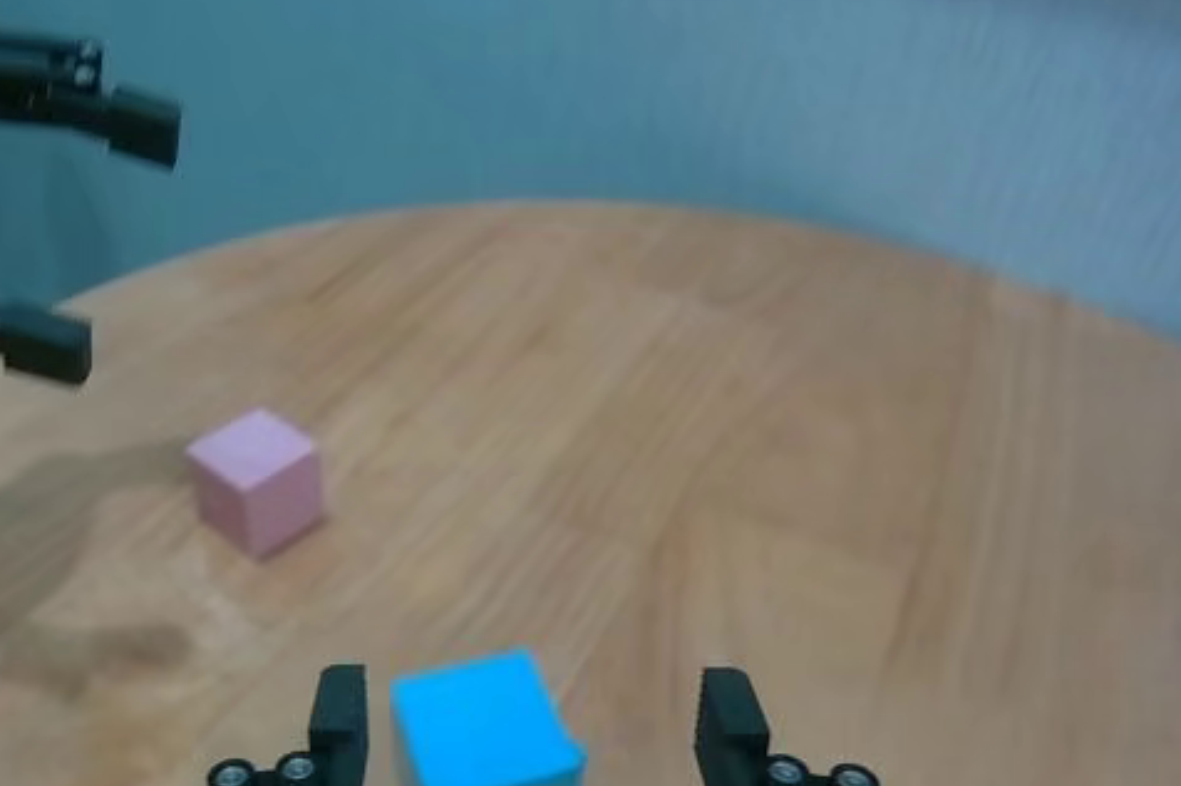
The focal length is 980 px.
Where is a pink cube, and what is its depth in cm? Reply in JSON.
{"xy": [256, 467], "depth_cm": 30.0}
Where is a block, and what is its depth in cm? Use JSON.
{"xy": [487, 757], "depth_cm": 18.6}
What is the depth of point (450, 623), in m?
0.292
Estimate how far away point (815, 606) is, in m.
0.300
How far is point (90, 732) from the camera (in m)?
0.258
